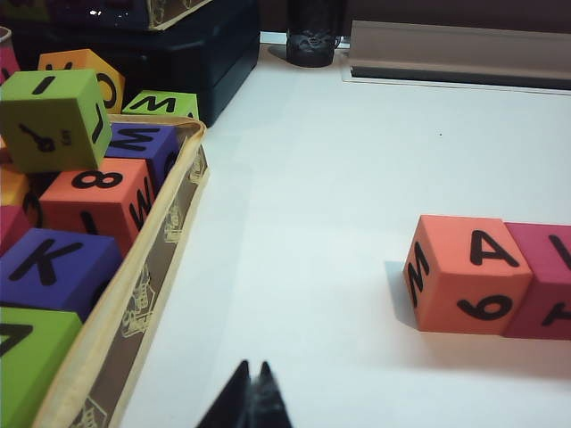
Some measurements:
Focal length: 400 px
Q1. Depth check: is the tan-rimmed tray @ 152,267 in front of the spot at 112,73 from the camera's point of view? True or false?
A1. true

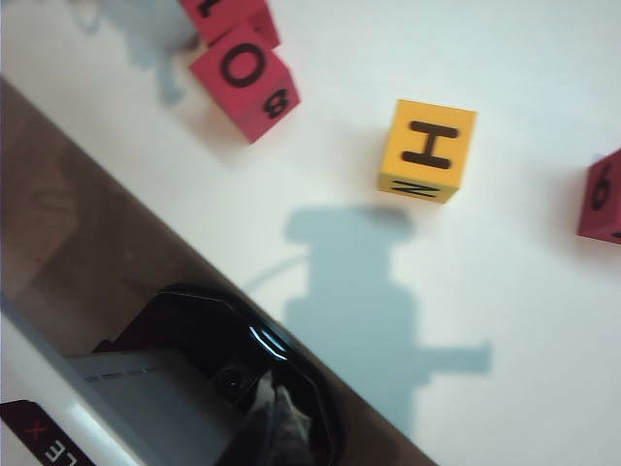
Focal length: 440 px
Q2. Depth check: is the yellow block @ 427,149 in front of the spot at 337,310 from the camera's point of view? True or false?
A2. true

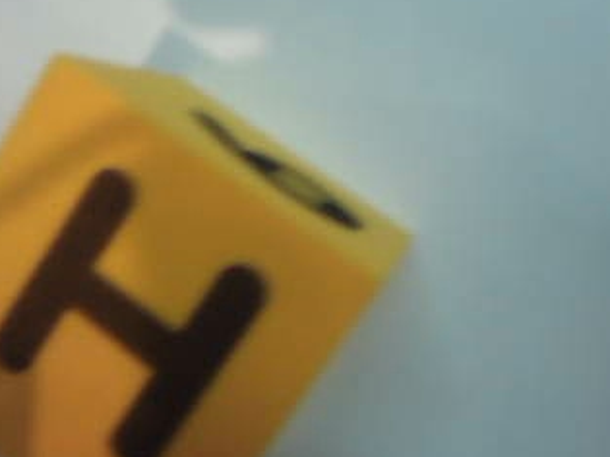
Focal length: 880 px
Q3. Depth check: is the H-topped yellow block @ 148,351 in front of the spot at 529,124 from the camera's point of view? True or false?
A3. true

